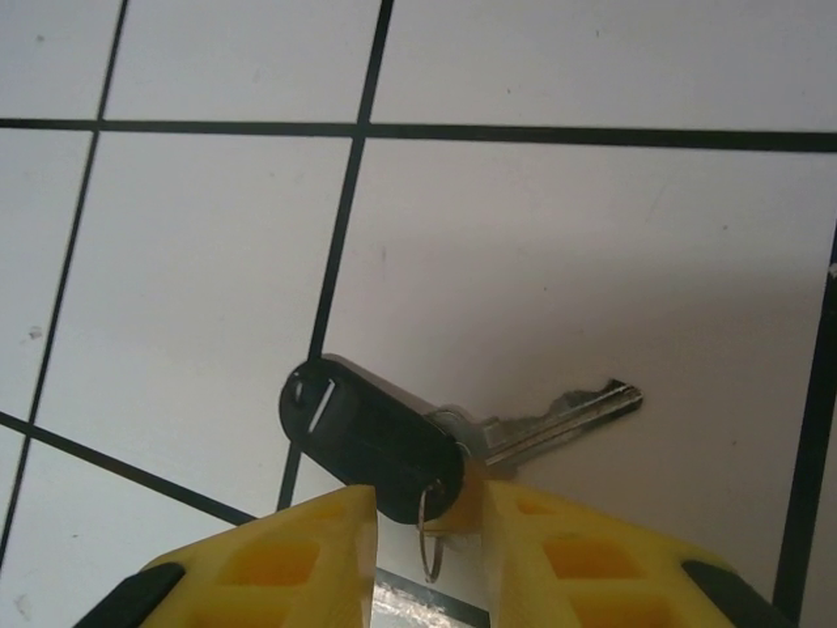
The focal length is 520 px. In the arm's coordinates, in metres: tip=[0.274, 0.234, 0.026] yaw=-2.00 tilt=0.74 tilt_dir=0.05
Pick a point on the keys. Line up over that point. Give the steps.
Keys: pixel (373, 425)
Where the gripper would land: (454, 498)
Offset right in the image ≈ -0.018 m
Offset up in the image ≈ 0.015 m
Image right, in the arm's axes = (cos(yaw), sin(yaw)) = (cos(-2.00), sin(-2.00)) = (-0.416, -0.909)
Image up, in the arm's axes = (-sin(yaw), cos(yaw)) = (0.909, -0.416)
Move = offset right × image right + offset up × image up = -0.018 × (-0.416, -0.909) + 0.015 × (0.909, -0.416) = (0.021, 0.010) m
Goal = tip + move = (0.274, 0.234) + (0.021, 0.010) = (0.295, 0.244) m
Distance to move = √(0.021² + 0.010²) = 0.023 m
Lined up before moving (within 0.02 m)? 0.023 ≥ 0.02, so no
